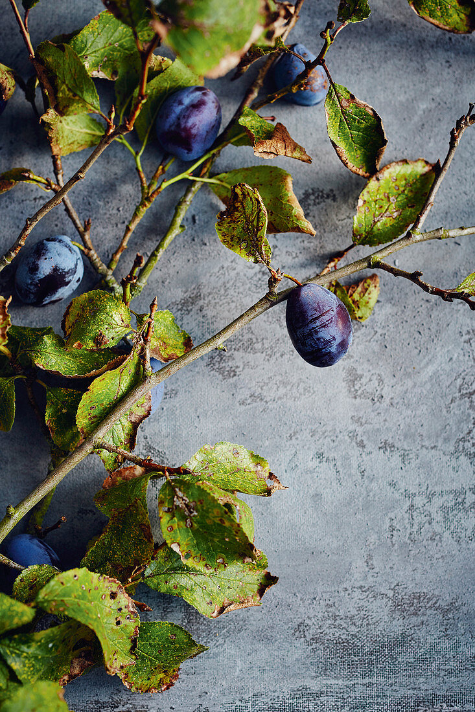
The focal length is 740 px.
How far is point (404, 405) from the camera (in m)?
0.408
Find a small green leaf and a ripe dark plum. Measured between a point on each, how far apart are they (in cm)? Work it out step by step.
Small green leaf: pixel (210, 584), depth ≈ 34.2 cm
Ripe dark plum: pixel (318, 325), depth ≈ 33.4 cm
Offset in the image plane ≈ 12.9 cm
Depth offset = 34.2 - 33.4 = 0.8 cm
Distance = √(offset in the image plane² + depth offset²) = √(12.9² + 0.8²) = 12.9 cm
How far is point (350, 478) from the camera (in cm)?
40.5
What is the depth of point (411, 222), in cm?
37.1
